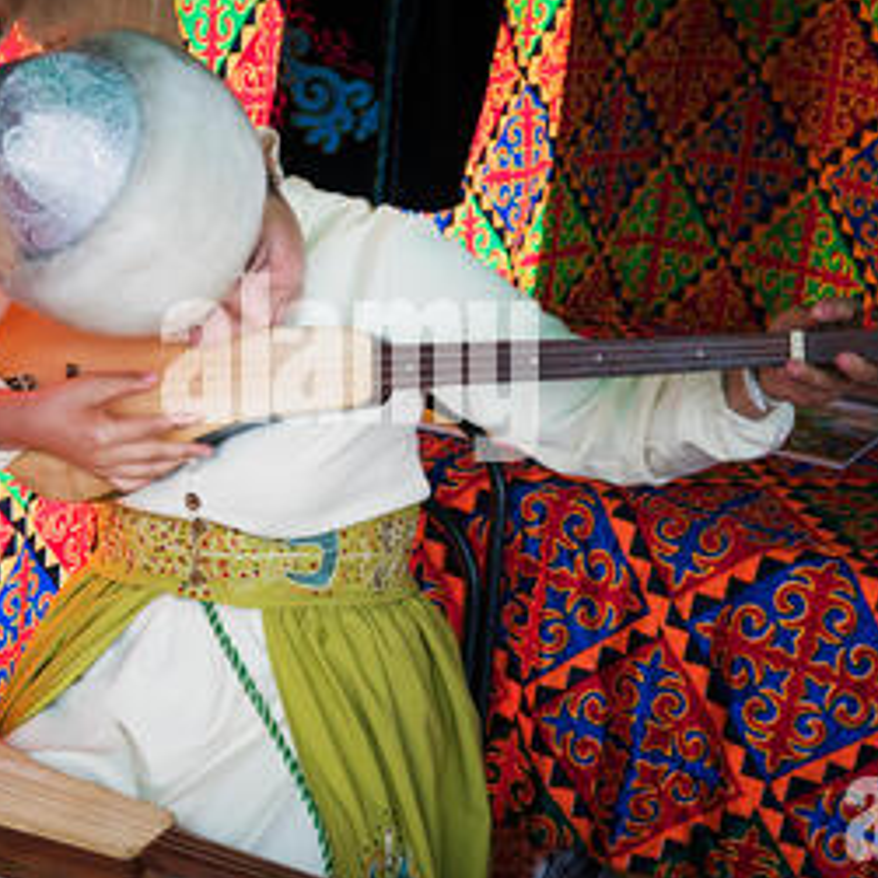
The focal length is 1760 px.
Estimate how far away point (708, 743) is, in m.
1.923
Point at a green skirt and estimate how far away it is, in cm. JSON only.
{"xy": [323, 676], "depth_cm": 145.0}
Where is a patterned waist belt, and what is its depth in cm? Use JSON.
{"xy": [257, 557], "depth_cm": 148.1}
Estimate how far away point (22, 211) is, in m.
1.178
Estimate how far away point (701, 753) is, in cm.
193.1
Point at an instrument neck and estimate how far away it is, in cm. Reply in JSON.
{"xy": [666, 351], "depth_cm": 146.5}
